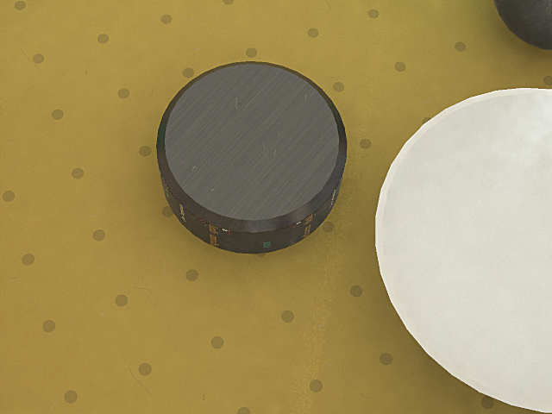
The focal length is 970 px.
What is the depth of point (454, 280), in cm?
43.8
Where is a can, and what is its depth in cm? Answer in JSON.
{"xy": [251, 156], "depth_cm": 42.5}
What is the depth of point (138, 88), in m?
0.476
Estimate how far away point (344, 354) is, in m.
0.428
